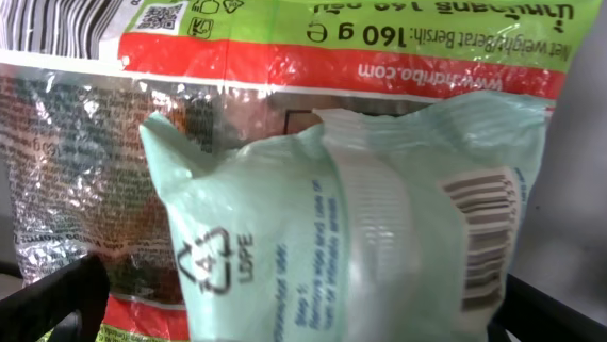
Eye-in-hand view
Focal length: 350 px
Q1. How far off are the gripper fingertips from the green packet seen at (345, 223) in inches?
A1. 1.8 in.

Q2. I need to know whether the long barcode seen at (482, 192) is less than 5 in from the hand's fingertips. True or false?
A2. True.

